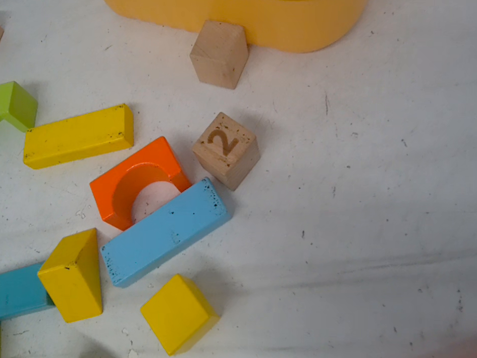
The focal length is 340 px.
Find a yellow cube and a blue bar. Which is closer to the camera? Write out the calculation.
Yellow cube: pixel (178, 312), depth ≈ 18.8 cm
Blue bar: pixel (195, 213), depth ≈ 21.8 cm
Compare the depths: 18.8 < 21.8
Closer: yellow cube
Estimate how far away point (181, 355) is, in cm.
20.9
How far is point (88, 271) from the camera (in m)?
0.23
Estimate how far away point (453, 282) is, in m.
0.18
